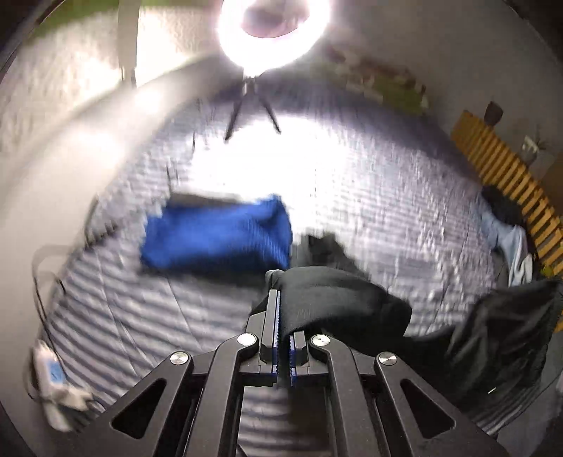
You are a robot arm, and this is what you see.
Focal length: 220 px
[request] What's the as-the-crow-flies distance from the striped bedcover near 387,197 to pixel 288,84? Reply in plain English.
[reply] Roughly 31.7 inches in a straight line.
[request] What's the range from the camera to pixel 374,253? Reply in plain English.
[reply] It's roughly 12.6 inches from the lens.
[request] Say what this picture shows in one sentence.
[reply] A black two-fingered gripper is at a dark grey cloth on a striped bed, with a blue folded cloth and a lit ring light on a small tripod beyond it.
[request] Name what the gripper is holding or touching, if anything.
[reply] a dark grey cloth
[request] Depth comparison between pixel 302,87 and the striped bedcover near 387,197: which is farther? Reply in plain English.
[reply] Looks like pixel 302,87.
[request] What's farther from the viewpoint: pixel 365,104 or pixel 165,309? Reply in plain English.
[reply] It's pixel 365,104.
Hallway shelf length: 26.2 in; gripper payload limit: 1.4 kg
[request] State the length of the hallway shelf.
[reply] 26.2 in
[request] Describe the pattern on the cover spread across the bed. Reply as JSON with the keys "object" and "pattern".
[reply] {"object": "bedcover", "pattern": "striped"}
